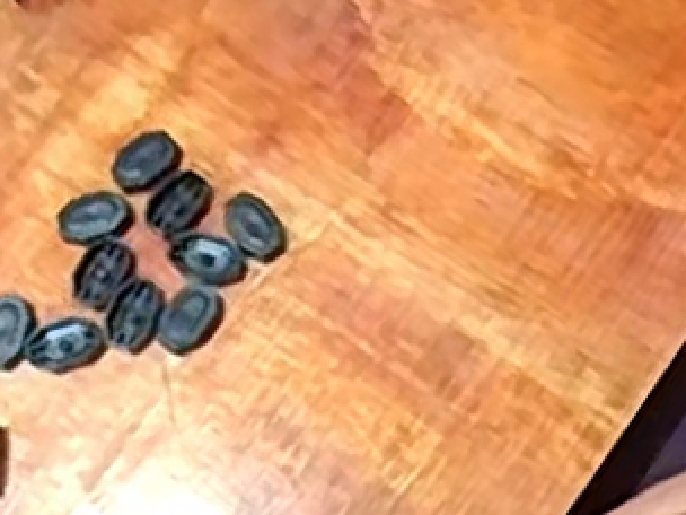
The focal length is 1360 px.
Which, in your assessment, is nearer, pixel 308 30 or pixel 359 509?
pixel 359 509

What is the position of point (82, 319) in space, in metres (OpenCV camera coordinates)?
(-0.078, 0.019, 0.406)

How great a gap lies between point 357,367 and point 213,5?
0.424ft

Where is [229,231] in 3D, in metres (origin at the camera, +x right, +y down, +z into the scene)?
(-0.035, -0.008, 0.415)

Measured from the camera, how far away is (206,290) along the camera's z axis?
411mm

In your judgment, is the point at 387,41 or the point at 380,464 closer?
the point at 380,464

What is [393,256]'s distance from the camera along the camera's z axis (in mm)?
416

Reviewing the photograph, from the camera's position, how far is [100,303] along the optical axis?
1.344 feet

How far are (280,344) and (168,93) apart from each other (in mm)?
90

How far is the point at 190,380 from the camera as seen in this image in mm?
404

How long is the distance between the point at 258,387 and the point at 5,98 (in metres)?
0.12

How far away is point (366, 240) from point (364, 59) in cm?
6.2

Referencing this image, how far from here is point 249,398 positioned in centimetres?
40.3

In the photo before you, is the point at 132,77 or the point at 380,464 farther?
the point at 132,77

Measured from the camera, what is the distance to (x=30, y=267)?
414mm

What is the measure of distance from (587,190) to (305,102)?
9.3 centimetres

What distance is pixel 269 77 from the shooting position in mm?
437

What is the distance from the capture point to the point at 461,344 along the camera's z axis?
0.41 m

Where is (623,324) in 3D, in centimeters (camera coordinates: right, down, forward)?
(8.5, 2.0, 40.8)

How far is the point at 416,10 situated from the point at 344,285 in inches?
3.80

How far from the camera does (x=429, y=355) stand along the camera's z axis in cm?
40.5
